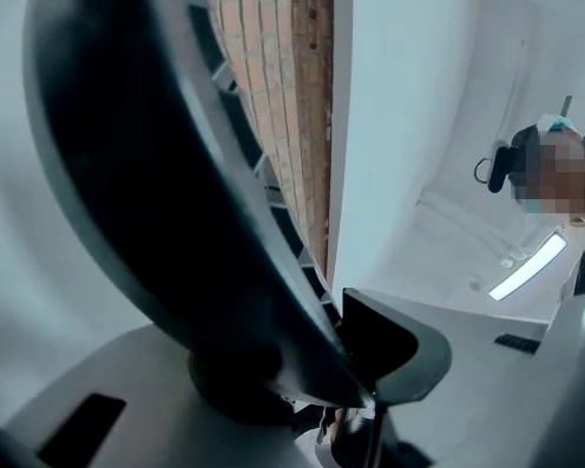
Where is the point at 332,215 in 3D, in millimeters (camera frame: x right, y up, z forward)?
(230, 108, 1018)

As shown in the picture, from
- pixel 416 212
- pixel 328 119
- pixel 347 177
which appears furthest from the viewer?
pixel 416 212

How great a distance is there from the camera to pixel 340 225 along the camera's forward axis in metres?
1.009

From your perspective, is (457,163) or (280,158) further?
(457,163)

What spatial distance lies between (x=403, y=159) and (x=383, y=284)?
251.2cm

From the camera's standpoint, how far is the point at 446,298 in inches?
90.95

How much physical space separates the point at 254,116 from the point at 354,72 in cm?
37.1

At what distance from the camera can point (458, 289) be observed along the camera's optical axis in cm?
202.0

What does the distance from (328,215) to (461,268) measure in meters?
2.286

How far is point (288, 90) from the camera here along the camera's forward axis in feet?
1.621

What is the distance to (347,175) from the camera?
0.750 meters

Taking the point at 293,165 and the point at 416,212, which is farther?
the point at 416,212

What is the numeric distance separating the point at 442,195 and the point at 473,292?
5.138ft

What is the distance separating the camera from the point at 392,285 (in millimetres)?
2805

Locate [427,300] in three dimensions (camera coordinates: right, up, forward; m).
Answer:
(2.201, -1.195, 2.458)

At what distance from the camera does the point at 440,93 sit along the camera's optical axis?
725 mm

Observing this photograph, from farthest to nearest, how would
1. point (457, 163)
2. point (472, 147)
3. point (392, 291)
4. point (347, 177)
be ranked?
point (392, 291) > point (457, 163) > point (472, 147) > point (347, 177)

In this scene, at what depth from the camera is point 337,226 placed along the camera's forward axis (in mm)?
1032

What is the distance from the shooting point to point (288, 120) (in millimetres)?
575

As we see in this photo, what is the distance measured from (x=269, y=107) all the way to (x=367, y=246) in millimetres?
1412

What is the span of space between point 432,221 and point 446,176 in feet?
2.166

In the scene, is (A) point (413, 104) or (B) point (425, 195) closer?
(A) point (413, 104)

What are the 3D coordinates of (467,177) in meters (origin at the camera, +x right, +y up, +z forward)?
(1.889, 0.555, 1.324)
